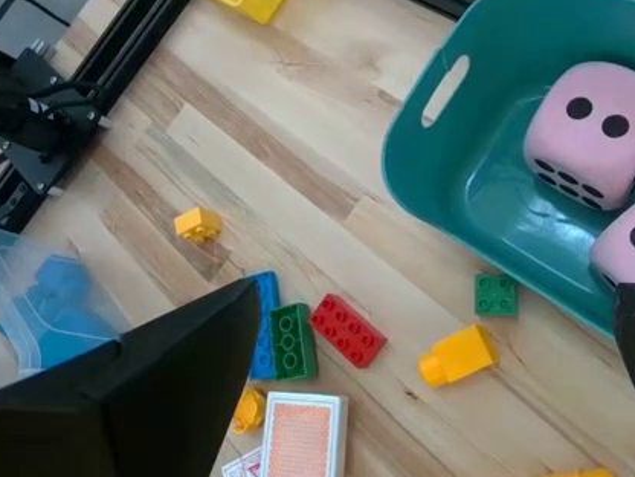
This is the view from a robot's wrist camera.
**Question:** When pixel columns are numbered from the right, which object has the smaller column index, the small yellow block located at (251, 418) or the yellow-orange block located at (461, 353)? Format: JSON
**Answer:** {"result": "the yellow-orange block"}

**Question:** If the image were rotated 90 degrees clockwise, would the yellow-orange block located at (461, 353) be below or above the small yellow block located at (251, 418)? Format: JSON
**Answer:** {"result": "below"}

